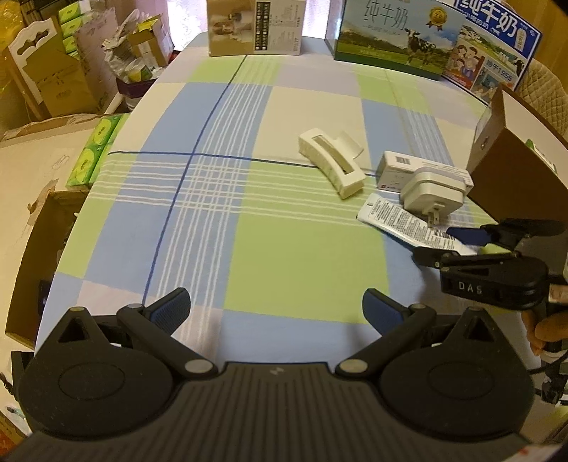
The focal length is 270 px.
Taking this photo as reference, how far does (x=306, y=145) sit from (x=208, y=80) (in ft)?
0.77

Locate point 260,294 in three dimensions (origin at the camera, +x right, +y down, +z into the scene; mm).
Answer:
(-14, 58, 220)

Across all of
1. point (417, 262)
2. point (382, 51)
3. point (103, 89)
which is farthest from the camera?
point (103, 89)

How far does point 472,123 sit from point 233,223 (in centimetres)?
51.0

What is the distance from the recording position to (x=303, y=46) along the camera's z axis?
48.8 cm

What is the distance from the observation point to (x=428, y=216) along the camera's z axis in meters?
0.26

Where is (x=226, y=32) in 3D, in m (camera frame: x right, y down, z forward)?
(-0.095, -0.362, 0.394)

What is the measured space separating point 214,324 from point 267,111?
28.4 centimetres

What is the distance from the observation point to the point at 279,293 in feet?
0.73

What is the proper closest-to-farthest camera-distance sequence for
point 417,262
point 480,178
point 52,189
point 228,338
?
point 228,338 → point 417,262 → point 480,178 → point 52,189

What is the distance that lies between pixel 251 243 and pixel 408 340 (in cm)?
18.7

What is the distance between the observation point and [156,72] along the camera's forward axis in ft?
2.65

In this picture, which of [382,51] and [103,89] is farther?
[103,89]

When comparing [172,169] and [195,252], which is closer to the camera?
[195,252]

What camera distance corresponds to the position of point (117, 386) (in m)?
0.04

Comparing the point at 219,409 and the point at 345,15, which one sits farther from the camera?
the point at 345,15

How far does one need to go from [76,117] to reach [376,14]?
3.498ft

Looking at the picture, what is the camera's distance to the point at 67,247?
8.80 inches

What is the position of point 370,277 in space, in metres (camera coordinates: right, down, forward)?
(0.087, 0.048, 0.233)

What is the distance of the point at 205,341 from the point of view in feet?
0.64

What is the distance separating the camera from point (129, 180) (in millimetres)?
276

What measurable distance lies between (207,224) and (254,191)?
2.38 inches

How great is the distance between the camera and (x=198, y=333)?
198 mm
